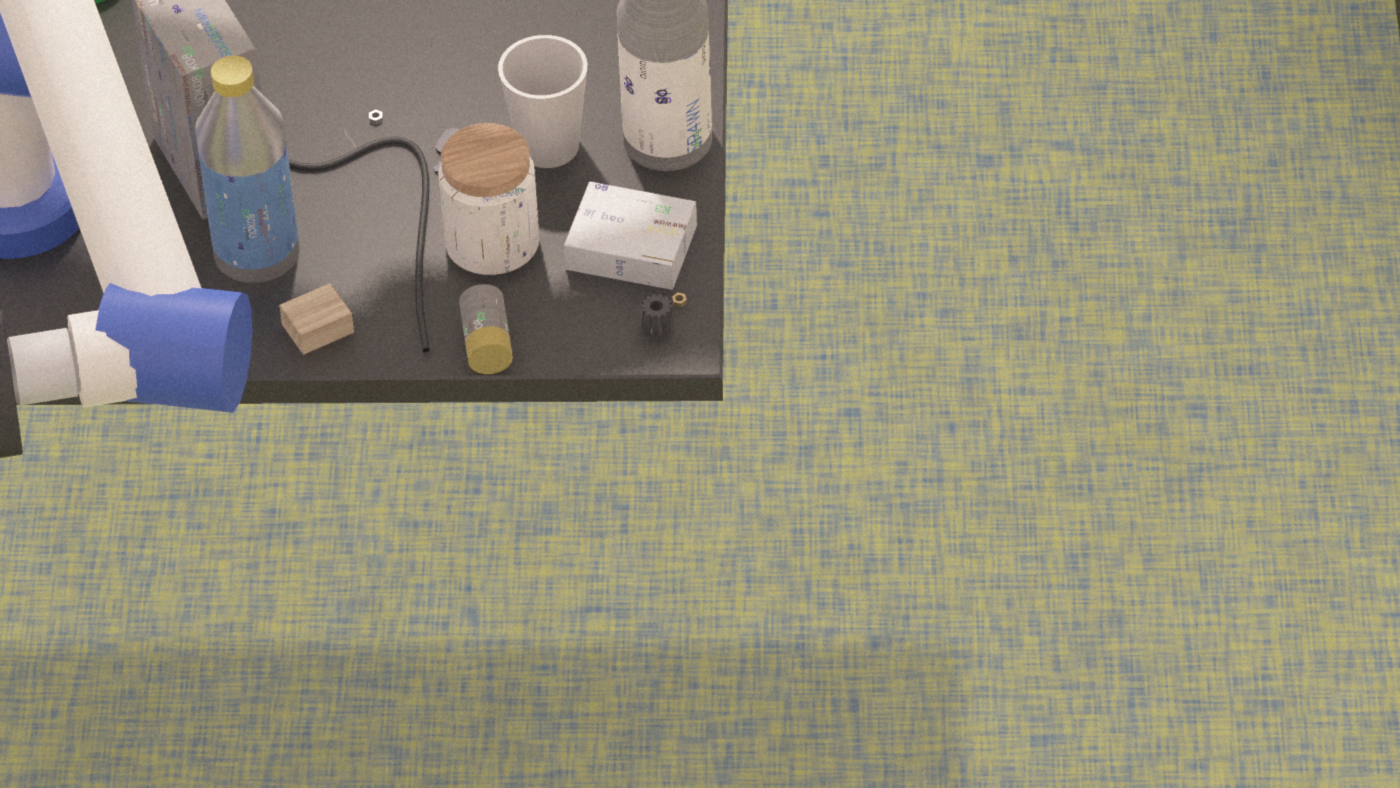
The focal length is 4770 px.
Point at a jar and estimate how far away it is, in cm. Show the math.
Pixel: (488, 199)
Opposite edges: (483, 123), (494, 273)
Apparent span = √((494 - 483)² + (273 - 123)²) = 150 px
Actual span ≈ 11.5 cm
Distance from the camera = focal length × actual span / apparent span = 4770 × 11.5 / 150 = 365.7 cm
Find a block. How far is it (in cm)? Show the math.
Pixel: (316, 318)
Opposite edges: (287, 331), (345, 306)
Apparent span = √((345 - 287)² + (331 - 306)²) = 63 px
Actual span ≈ 4.7 cm
Distance from the camera = focal length × actual span / apparent span = 4770 × 4.7 / 63 = 355.9 cm
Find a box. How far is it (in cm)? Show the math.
Pixel: (630, 235)
Opposite edges: (572, 224), (688, 246)
Apparent span = √((688 - 572)² + (246 - 224)²) = 118 px
Actual span ≈ 9.0 cm
Distance from the camera = focal length × actual span / apparent span = 4770 × 9.0 / 118 = 363.8 cm
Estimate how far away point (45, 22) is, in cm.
343.4
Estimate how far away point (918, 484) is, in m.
4.372
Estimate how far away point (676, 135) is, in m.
3.641
